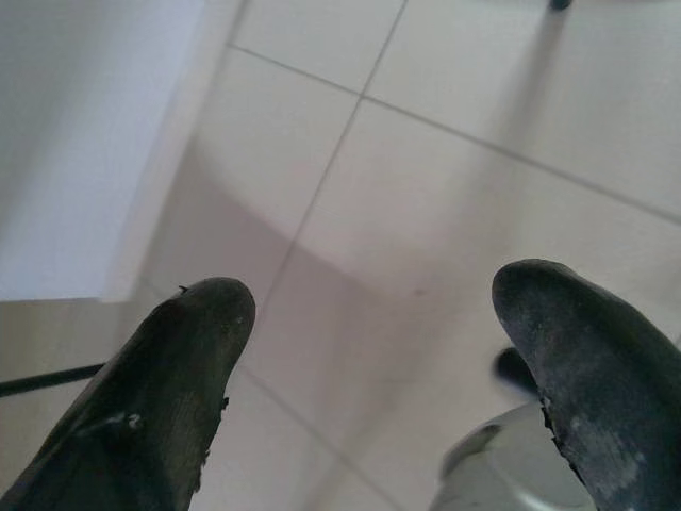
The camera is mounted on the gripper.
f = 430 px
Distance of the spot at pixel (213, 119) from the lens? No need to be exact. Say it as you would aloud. Ninety-two centimetres.
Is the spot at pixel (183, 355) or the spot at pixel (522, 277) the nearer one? The spot at pixel (183, 355).
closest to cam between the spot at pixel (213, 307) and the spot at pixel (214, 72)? The spot at pixel (213, 307).
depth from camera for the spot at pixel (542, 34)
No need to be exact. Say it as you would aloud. Sixty-one centimetres.
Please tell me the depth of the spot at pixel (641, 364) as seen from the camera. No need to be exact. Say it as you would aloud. Six centimetres.
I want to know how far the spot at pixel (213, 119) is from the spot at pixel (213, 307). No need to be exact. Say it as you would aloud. Ninety-two centimetres.
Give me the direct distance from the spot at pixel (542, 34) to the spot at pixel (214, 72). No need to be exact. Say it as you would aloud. Sixty-five centimetres.
